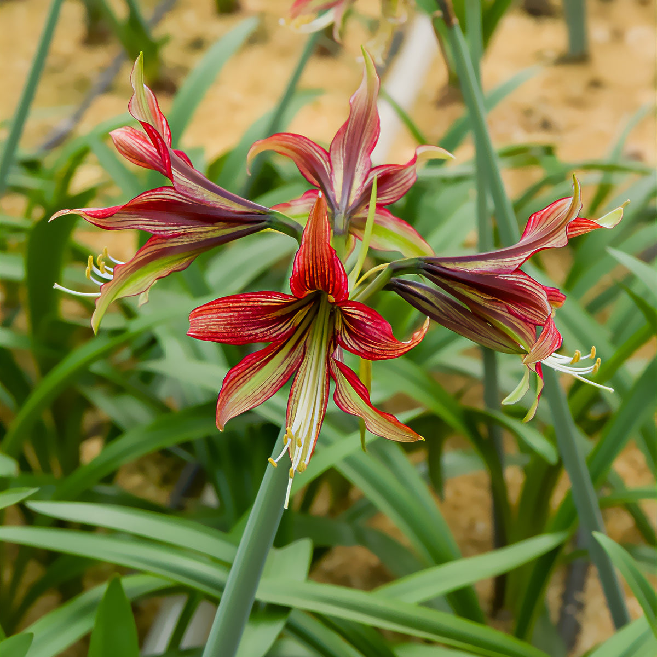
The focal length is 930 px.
**i need the depth for the amaryllis flower at 303,345
I need it in metres. No need to be exact. Number only.**
0.42

**Checking: how far is the white stamen filament at 309,394 from my camera right now? I need it in metres. No need to be exact. Number only.**
0.41

**please estimate depth for the red striped petal at 168,214
I need it in metres. No need to be exact. Number only.**
0.42

**Check: the spot at 335,180 nearer than 0.8 meters to camera?**
yep

**Give me the direct distance from the red striped petal at 168,214 to the flower cluster at 324,277. I need it in metres. No need to be exact. Number only.**
0.08

**Estimate the distance from the camera to the spot at 547,340. I need it in metres. No need to be exact. Number only.**
0.40

